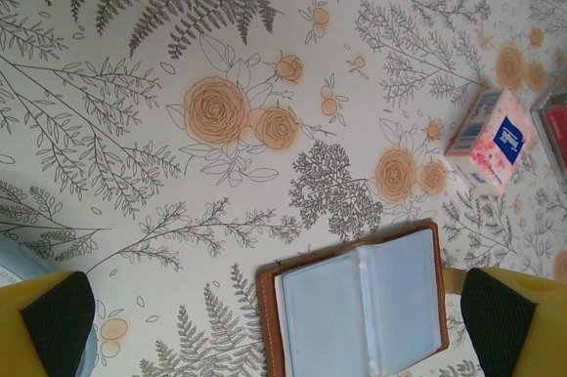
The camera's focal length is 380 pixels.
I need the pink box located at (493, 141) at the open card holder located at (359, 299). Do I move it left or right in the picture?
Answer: left
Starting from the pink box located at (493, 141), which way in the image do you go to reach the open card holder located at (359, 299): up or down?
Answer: down
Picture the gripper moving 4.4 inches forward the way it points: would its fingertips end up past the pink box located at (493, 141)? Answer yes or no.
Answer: no
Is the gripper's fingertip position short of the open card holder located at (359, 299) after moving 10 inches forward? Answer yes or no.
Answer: no
